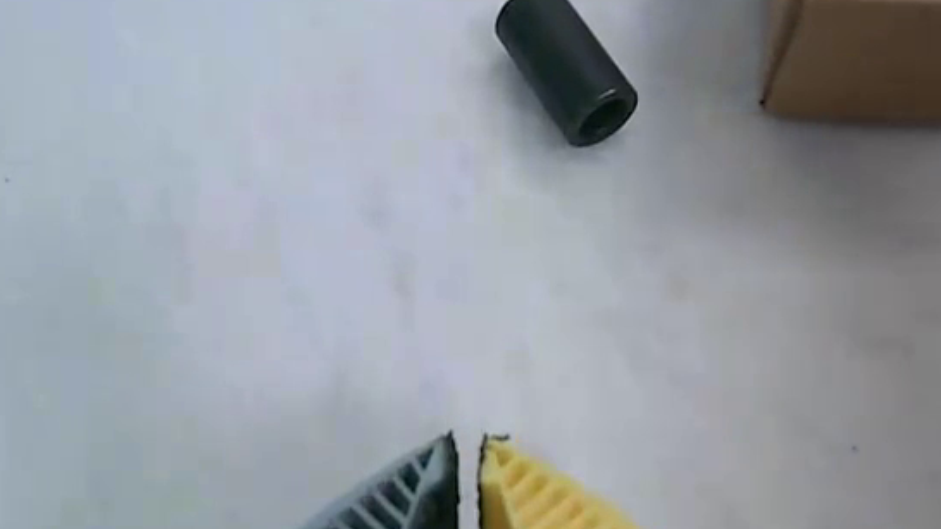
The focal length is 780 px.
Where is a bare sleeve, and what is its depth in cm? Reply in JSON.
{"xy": [566, 62], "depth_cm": 17.2}
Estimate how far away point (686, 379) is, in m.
0.164
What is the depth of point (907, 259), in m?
0.166
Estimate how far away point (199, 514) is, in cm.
16.9
